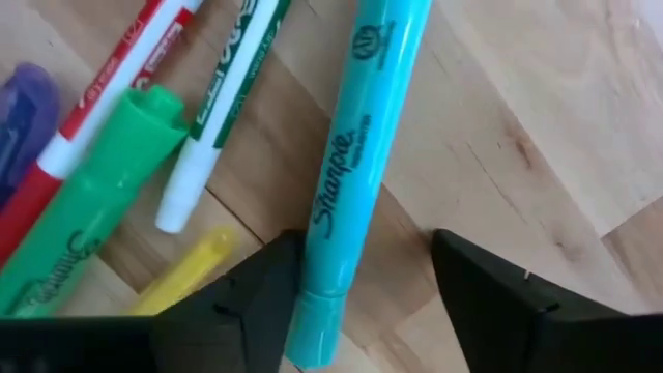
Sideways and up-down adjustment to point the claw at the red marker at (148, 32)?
left 57 mm and up 63 mm
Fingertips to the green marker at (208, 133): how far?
59 mm
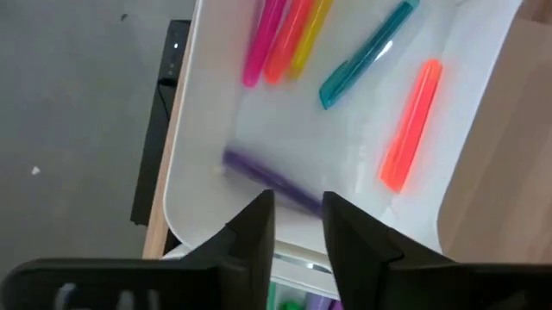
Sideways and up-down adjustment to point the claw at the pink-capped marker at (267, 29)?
left 17 mm and up 71 mm
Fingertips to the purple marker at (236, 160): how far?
94 mm
